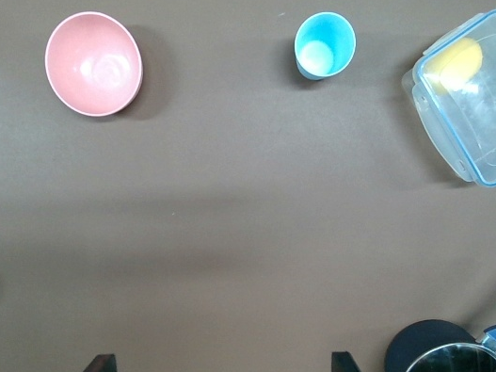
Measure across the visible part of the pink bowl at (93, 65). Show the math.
Physical size ≈ 13.3 cm
Edge pixels: (48, 79), (137, 49)
Size in the image = sqrt((137 - 48)^2 + (79 - 49)^2) = 94 px
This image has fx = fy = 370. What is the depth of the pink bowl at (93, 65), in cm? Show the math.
Distance = focal length * physical size / size in the image = 370 * 13.3 / 94 = 52.4 cm
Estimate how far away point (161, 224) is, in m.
0.595
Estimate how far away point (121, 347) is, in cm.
64.3
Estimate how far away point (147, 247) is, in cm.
60.4
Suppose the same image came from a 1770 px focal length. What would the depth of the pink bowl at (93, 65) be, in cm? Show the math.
Distance = focal length * physical size / size in the image = 1770 * 13.3 / 94 = 250.4 cm
